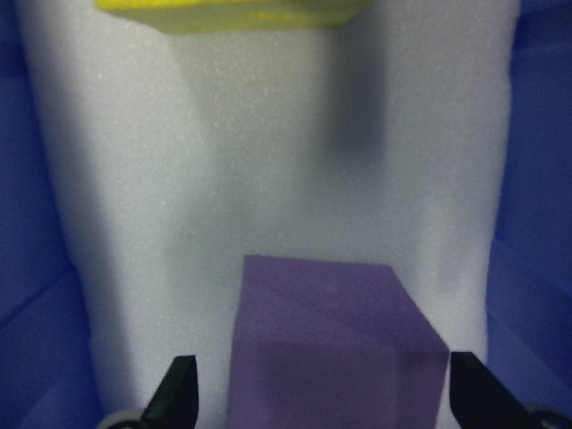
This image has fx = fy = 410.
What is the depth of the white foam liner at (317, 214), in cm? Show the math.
Actual size ≈ 17.2 cm
Edge pixels: (62, 214), (495, 214)
Size in the image = 495 − 62 = 433 px
Depth = focal length × actual size ÷ size in the image = 410 × 17.2 ÷ 433 = 16.3 cm
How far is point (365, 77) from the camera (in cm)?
15.3
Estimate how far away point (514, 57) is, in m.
0.149
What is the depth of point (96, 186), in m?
0.160
